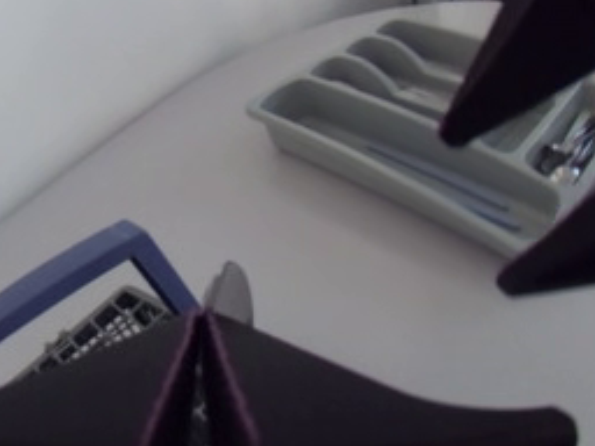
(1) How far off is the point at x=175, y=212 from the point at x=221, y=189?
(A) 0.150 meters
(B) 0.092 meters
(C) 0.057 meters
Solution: C
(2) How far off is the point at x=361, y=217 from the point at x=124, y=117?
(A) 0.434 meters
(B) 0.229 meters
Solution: A
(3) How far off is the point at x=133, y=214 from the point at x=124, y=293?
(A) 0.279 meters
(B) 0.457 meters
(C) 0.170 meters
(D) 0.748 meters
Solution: A
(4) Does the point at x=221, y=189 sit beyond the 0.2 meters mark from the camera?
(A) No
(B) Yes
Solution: B
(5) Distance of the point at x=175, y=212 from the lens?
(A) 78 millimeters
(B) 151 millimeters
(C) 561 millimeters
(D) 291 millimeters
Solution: C
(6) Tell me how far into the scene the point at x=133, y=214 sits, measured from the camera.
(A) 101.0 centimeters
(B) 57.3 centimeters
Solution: B
